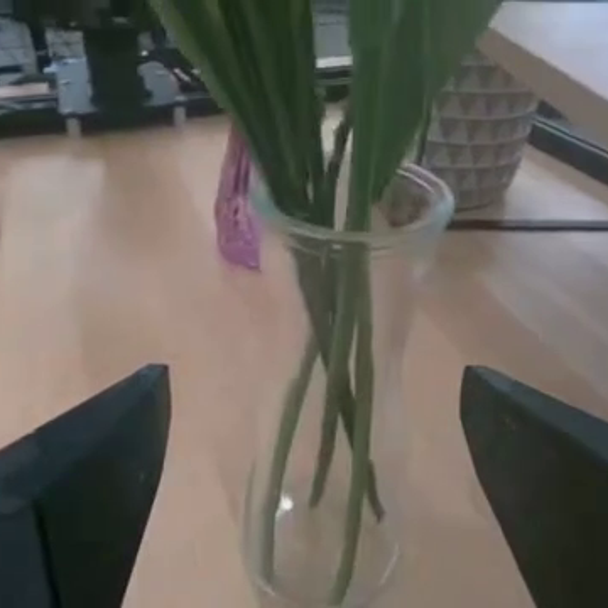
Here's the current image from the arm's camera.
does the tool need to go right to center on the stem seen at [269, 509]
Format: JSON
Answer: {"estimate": false}
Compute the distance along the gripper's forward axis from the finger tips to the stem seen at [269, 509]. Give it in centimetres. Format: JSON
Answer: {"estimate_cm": 7.8}
